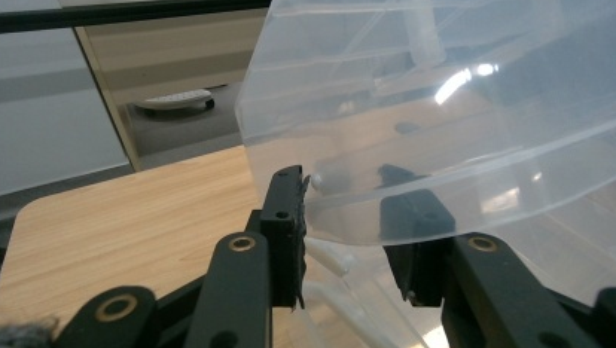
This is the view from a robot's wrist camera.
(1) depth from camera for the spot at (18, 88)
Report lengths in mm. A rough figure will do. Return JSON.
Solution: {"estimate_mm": 1049}
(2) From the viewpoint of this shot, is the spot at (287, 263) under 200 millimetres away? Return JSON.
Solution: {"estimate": true}
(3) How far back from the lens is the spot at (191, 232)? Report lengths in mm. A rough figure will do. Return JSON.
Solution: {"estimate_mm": 359}
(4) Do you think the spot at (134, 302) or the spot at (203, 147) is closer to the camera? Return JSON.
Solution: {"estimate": "spot at (134, 302)"}
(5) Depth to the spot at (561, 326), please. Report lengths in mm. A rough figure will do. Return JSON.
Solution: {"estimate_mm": 50}
